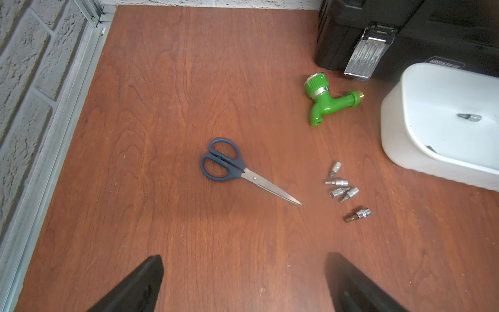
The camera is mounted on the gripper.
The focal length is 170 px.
[request] Which should a helper touch first if told to work through the objects from left to right in this photo, the scissors at (236, 167) or the green tap at (326, 105)?
[reply] the scissors
[request] If this photo were mirrored horizontally, would the scissors at (236, 167) appear to the right or left of the green tap at (326, 105)?
[reply] right
[request] Should a rope on the white storage box at (434, 142) be pulled rightwards to centre it in the frame?
[reply] no
